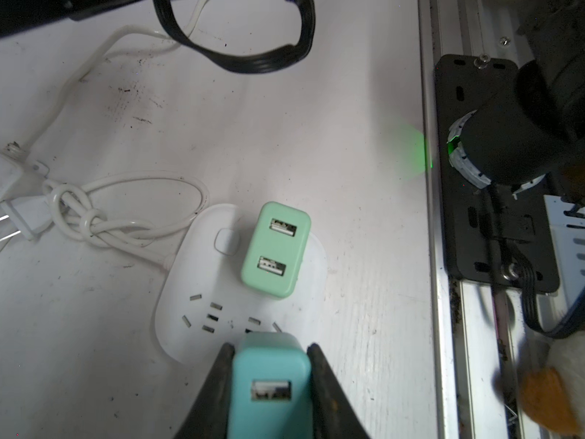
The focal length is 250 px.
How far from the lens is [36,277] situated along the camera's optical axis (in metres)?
0.173

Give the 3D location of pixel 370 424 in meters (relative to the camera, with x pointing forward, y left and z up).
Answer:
(0.165, -0.049, -0.122)

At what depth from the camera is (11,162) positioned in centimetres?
16.7

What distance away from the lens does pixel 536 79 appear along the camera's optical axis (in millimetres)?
157

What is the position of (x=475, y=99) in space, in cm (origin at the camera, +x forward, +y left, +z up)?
(23.1, -16.0, 9.9)

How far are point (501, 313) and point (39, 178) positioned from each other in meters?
0.370

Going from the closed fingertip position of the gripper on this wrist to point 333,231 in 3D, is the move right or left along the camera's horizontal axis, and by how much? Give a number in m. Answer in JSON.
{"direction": "right", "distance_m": 0.041}

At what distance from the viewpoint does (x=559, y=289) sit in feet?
0.642

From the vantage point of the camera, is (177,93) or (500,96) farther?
(177,93)

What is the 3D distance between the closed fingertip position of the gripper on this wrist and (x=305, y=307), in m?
0.061

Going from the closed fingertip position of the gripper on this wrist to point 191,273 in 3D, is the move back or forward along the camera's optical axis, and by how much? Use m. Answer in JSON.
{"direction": "forward", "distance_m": 0.060}

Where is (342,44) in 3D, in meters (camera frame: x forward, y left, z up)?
(0.258, -0.050, 0.169)

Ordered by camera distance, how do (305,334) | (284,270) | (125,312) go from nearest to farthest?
(284,270) → (305,334) → (125,312)

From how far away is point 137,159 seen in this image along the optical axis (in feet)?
0.674

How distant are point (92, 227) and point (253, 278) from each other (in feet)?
0.510

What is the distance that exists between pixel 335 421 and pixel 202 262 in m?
0.118

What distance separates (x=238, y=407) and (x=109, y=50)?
1.072 feet

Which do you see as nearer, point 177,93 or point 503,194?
point 503,194

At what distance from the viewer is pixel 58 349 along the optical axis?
0.528ft

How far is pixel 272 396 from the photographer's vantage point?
0.258 ft

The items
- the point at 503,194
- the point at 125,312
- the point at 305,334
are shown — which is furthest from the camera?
the point at 503,194

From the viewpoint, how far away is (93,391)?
156 millimetres

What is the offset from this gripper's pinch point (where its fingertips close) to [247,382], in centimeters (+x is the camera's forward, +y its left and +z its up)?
(-1.8, 0.4, 0.2)

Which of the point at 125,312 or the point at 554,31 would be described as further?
the point at 125,312

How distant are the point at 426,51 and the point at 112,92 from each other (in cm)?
31.6

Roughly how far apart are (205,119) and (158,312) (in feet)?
0.526

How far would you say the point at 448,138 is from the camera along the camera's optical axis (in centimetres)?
21.8
